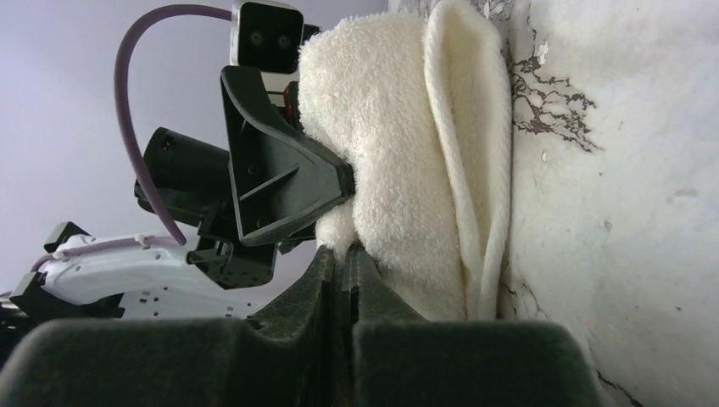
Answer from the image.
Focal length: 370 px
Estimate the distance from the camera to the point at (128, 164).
67.8 cm
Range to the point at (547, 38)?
9.8 cm
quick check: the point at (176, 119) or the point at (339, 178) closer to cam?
the point at (339, 178)
